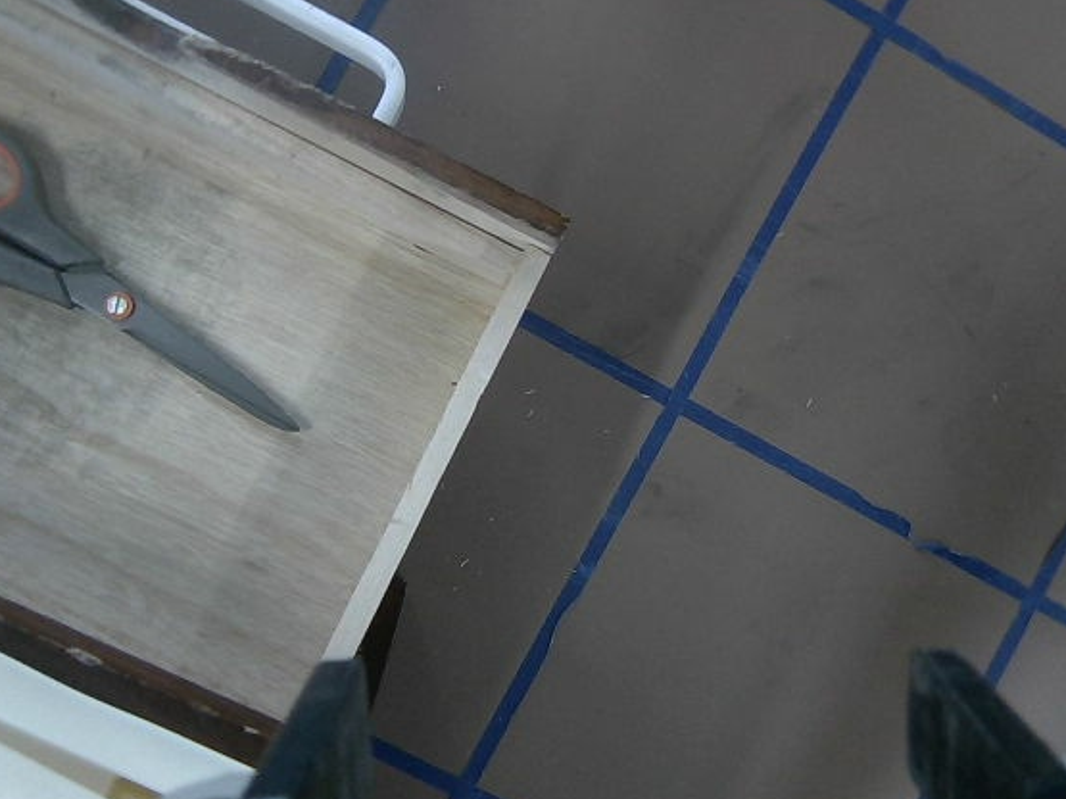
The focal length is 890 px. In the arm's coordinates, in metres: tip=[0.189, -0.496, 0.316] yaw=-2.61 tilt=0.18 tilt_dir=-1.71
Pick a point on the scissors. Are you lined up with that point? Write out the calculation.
Scissors: at (4, 237)
Spot straight below the gripper: (526, 486)
Error right in the image ≈ -0.199 m
Error up in the image ≈ 0.112 m
Image right, in the arm's axes = (cos(yaw), sin(yaw)) = (cos(-2.61), sin(-2.61)) = (-0.862, -0.507)
Image up, in the arm's axes = (-sin(yaw), cos(yaw)) = (0.507, -0.862)
Move = error right · image right + error up · image up = -0.199 · (-0.862, -0.507) + 0.112 · (0.507, -0.862) = (0.228, 0.004) m
New position = tip + move = (0.189, -0.496) + (0.228, 0.004) = (0.417, -0.492) m
Distance to move = √(0.228² + 0.004²) = 0.228 m
Lined up (within 0.02 m)? 0.228 ≥ 0.02, so no
